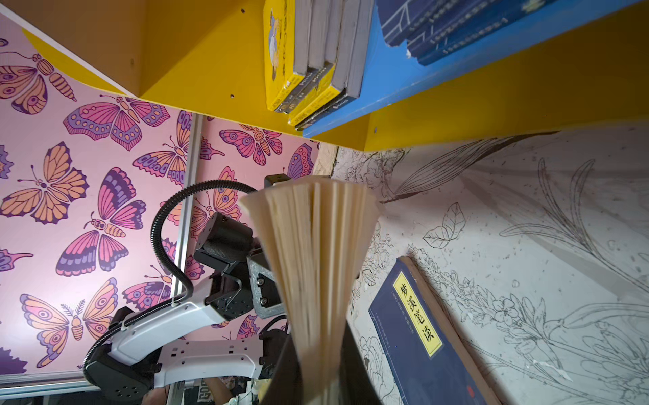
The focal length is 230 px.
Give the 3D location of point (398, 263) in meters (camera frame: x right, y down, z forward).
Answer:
(0.113, 0.088, 0.324)

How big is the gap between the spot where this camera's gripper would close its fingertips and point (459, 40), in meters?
0.145

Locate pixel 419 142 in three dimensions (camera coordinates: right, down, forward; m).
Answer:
(0.144, -0.073, 0.325)

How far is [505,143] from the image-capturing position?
22.9 cm

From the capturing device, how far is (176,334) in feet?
1.225

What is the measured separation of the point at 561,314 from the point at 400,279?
0.162m

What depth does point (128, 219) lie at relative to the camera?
687 mm

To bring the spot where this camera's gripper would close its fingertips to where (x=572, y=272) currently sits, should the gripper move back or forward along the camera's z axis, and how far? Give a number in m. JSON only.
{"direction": "forward", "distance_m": 0.079}

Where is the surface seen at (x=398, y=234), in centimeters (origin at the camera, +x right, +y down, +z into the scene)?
(12.6, 5.5, 35.7)

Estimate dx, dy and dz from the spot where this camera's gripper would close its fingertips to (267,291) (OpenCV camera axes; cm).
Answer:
(-5.6, 4.7, 15.9)

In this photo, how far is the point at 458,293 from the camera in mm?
256

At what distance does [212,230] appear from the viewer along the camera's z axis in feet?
1.007

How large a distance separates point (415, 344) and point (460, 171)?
0.210m

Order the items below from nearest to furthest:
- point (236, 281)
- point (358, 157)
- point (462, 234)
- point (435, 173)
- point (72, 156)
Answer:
1. point (462, 234)
2. point (435, 173)
3. point (236, 281)
4. point (358, 157)
5. point (72, 156)

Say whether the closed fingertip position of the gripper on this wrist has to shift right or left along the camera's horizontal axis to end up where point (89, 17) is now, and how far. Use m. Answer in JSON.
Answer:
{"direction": "left", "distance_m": 0.219}

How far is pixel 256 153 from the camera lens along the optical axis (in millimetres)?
780

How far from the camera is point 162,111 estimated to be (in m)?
0.687

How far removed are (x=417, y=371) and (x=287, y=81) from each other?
1.145ft

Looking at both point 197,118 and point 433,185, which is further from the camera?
point 197,118

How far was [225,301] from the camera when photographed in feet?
1.152

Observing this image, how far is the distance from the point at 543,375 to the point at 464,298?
0.076 metres

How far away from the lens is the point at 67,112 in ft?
2.043

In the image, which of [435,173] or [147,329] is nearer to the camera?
[435,173]

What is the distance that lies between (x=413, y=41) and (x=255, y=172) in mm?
708

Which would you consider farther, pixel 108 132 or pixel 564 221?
pixel 108 132

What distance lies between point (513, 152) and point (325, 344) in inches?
9.98

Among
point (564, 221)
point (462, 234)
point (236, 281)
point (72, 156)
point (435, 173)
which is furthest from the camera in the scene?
point (72, 156)
